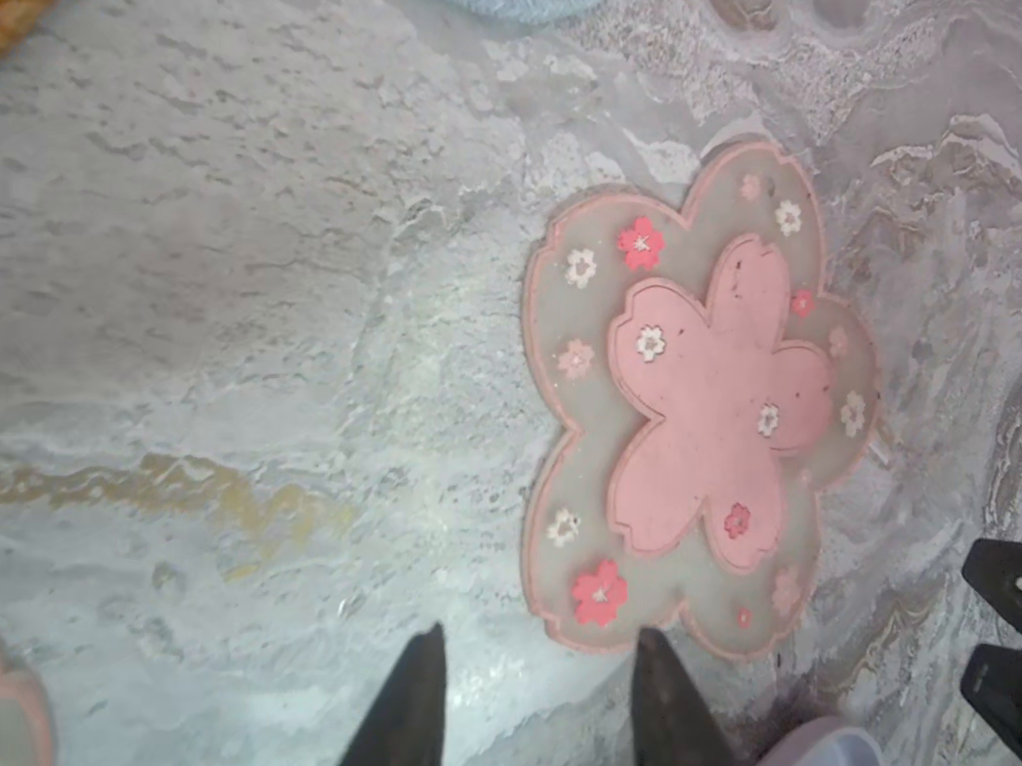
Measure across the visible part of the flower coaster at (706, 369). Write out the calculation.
True size: about 13.5 cm
Opposite edges: (701, 174), (701, 642)
Size in pixels = 642 - 174 = 468 px
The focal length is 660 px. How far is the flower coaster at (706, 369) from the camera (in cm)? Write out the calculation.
Distance from the camera = focal length * true size / size in pixels = 660 * 13.5 / 468 = 19.0 cm
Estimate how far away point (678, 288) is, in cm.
19.5
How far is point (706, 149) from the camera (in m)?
0.202
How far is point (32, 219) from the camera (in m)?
0.118
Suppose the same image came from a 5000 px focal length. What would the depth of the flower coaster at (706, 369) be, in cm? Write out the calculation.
Distance from the camera = focal length * true size / size in pixels = 5000 * 13.5 / 468 = 144.2 cm
